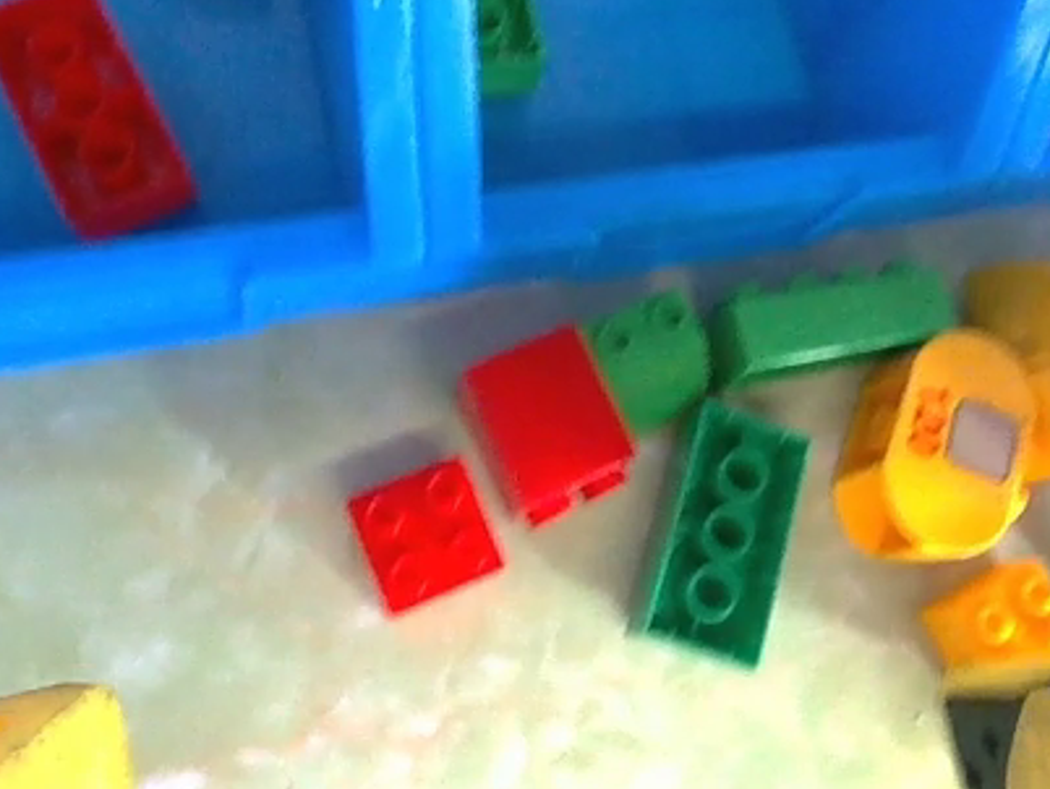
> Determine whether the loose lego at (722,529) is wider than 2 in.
no
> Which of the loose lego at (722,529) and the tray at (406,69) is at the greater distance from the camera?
the loose lego
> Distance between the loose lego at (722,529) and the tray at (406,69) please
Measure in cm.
14.4 cm
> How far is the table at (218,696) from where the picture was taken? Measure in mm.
255 mm
